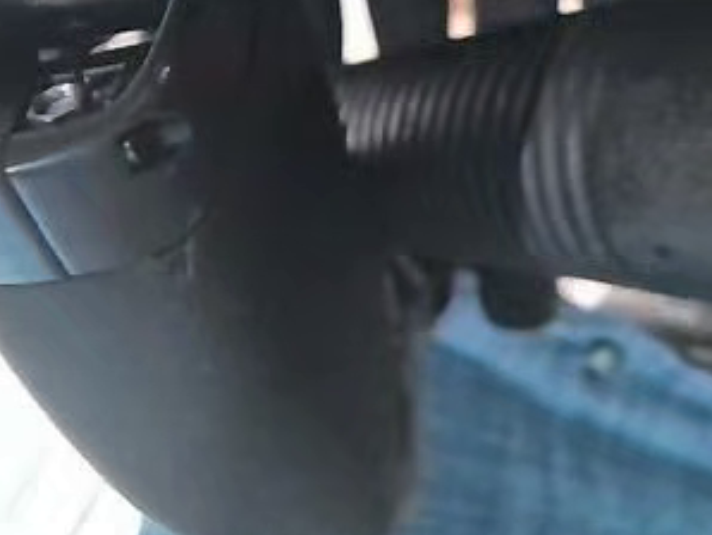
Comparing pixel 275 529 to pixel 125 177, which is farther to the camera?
pixel 275 529

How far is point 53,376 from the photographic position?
0.070 metres

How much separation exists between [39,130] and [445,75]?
0.042 metres

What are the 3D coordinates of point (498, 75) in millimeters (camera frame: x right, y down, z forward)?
(15, -20, 73)

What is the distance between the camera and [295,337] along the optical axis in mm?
71

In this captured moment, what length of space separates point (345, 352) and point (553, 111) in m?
0.032

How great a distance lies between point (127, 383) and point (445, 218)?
0.035 m

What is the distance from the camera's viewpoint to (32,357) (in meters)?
0.069

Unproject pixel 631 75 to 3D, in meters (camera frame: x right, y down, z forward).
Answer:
(0.025, -0.018, 0.063)

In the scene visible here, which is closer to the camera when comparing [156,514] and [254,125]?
[254,125]

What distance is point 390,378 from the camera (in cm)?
8.4

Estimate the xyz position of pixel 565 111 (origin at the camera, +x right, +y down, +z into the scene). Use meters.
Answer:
(0.020, -0.015, 0.067)

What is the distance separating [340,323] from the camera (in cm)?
7.5

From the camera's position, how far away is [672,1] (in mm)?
64

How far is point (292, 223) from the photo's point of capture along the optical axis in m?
0.067

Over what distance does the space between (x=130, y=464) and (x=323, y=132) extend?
0.129 ft

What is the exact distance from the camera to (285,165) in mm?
66

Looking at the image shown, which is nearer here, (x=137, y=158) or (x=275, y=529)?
(x=137, y=158)

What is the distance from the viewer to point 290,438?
0.077m

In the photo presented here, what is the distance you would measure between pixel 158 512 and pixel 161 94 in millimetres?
50

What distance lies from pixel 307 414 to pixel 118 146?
1.38 inches
